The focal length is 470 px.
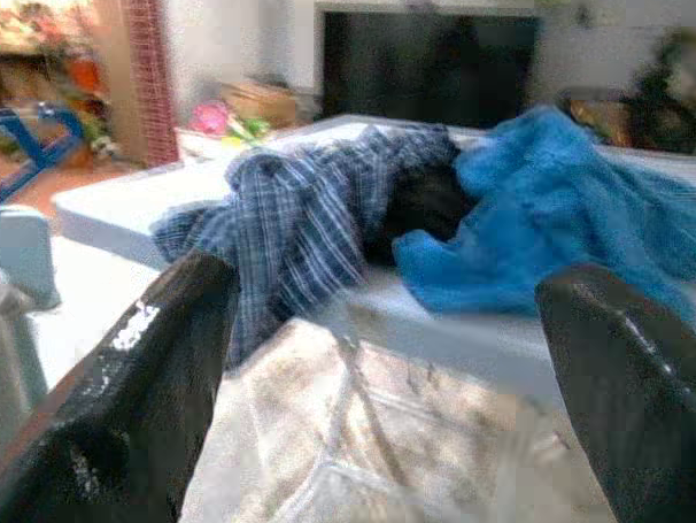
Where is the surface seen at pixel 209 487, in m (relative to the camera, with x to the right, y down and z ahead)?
(-0.297, 0.485, 1.002)

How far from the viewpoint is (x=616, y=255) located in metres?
0.32

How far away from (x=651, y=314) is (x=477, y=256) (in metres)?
0.28

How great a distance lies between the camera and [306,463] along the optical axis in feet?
3.47

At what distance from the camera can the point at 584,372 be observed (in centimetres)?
8.3

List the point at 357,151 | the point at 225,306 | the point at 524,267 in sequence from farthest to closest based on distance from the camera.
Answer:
the point at 357,151 → the point at 524,267 → the point at 225,306

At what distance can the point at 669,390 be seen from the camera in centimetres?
6.2

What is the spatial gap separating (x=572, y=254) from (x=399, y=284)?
129 mm

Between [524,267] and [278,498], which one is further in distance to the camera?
[278,498]

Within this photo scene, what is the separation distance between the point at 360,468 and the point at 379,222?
2.715 ft

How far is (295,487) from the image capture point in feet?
3.29

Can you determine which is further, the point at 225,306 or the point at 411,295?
the point at 411,295

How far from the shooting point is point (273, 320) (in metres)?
0.36

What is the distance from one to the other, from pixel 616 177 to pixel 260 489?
0.94 m

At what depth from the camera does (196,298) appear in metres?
0.08

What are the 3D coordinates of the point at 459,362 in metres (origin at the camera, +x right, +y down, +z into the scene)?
(0.079, 0.071, 0.330)

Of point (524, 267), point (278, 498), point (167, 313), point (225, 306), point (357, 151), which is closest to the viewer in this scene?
point (167, 313)

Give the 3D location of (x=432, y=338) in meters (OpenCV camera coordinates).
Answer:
(0.060, 0.055, 0.336)

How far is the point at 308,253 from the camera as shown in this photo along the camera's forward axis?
370 millimetres

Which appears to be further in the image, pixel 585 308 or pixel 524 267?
pixel 524 267

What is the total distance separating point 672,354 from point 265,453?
3.709 ft

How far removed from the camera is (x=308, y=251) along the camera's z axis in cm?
37.1

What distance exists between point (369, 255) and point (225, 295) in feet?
0.99
